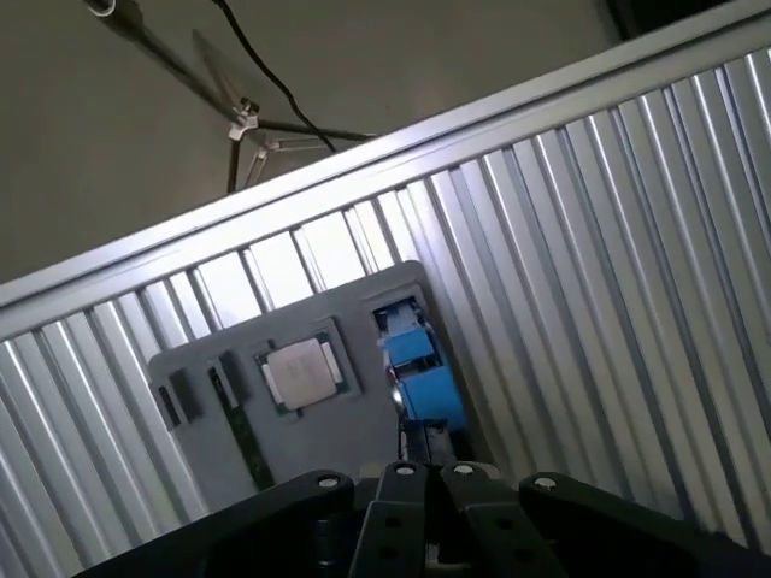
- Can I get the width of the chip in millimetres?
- 48 mm
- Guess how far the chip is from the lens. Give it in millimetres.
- 319 mm
